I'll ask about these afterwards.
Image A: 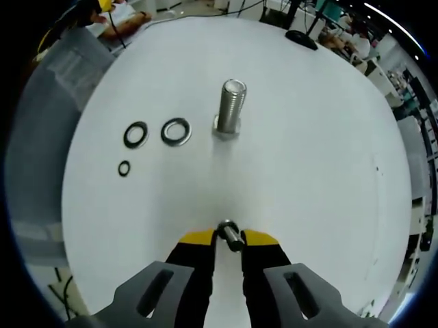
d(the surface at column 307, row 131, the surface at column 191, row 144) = 151 millimeters
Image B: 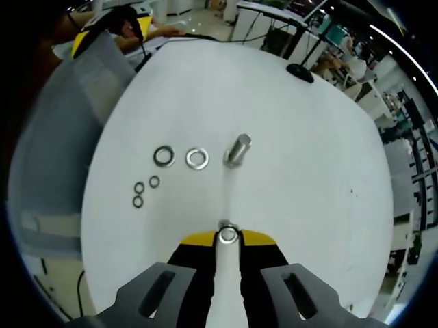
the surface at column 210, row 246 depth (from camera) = 85 millimeters
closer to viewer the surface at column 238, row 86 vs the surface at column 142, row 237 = the surface at column 142, row 237
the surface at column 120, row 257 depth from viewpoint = 149 millimeters
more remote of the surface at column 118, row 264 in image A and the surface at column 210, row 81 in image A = the surface at column 210, row 81 in image A
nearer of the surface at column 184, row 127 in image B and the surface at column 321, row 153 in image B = the surface at column 184, row 127 in image B
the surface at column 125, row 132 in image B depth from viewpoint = 212 millimeters
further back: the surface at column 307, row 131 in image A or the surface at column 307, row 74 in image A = the surface at column 307, row 74 in image A
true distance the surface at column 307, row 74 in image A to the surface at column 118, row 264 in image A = 429 millimeters
